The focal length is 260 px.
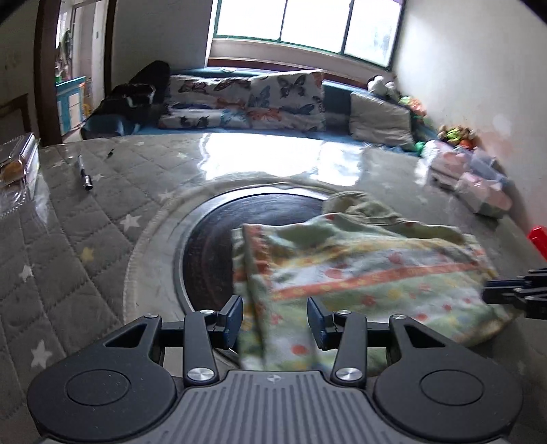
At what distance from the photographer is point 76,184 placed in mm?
277

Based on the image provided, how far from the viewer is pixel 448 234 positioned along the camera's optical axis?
0.279m

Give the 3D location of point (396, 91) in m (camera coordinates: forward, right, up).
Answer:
(1.899, 1.135, 1.399)

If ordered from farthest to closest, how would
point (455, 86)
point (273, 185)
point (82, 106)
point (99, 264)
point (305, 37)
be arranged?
1. point (82, 106)
2. point (305, 37)
3. point (455, 86)
4. point (273, 185)
5. point (99, 264)

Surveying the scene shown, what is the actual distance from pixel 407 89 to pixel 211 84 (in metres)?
2.128

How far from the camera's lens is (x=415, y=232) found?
0.904 ft

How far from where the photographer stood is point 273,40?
2.053 meters

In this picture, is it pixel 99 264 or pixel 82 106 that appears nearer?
pixel 99 264

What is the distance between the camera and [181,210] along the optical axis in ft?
0.879

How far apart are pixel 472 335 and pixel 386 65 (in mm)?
3300

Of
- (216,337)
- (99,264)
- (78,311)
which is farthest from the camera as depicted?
(99,264)

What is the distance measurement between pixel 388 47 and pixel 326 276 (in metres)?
3.340

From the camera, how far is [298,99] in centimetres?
165.2

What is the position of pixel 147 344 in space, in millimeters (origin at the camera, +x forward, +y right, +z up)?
(70, -42, -34)

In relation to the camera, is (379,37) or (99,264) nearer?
(99,264)

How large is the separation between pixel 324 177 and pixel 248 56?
2384 millimetres

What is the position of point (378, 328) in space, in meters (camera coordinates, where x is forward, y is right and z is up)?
(0.092, 0.041, -0.035)

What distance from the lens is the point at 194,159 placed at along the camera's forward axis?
14.47 inches

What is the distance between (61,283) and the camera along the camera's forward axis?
0.164 metres

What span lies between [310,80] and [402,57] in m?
1.627

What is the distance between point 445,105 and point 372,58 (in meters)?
1.129

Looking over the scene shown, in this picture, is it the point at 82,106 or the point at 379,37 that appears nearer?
the point at 379,37

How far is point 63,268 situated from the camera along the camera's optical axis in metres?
0.176
